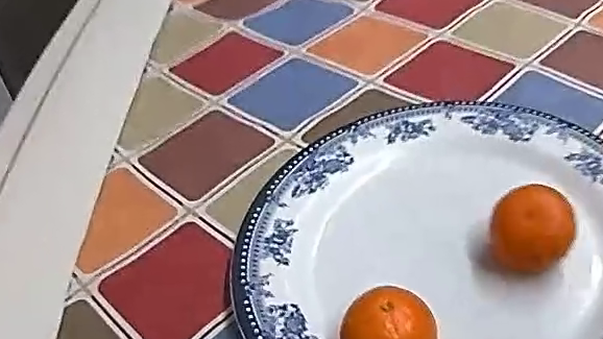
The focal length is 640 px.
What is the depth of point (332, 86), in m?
0.43
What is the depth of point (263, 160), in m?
0.38
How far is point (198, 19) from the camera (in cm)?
52.2
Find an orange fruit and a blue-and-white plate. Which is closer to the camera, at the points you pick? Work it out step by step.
Orange fruit: at (389, 334), depth ~ 24.9 cm
Blue-and-white plate: at (383, 201), depth ~ 34.1 cm
Compare the depths: 24.9 < 34.1
Closer to the camera: orange fruit
